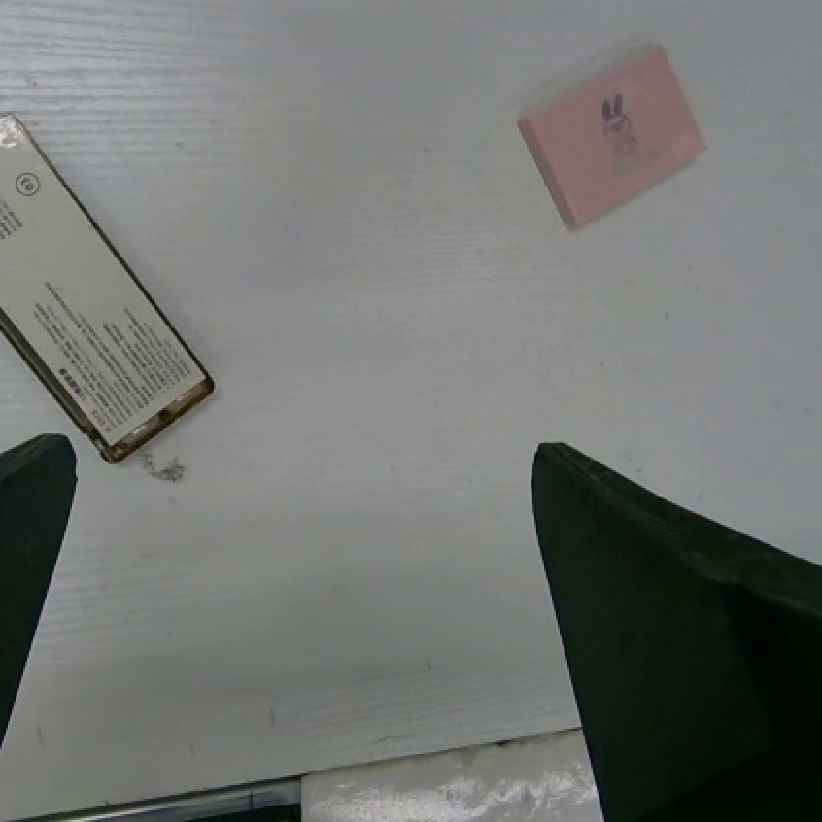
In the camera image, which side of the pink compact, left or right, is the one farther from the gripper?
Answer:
right
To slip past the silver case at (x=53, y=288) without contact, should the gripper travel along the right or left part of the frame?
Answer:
right
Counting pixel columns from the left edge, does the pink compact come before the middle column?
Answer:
no
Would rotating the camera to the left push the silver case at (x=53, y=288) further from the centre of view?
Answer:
no
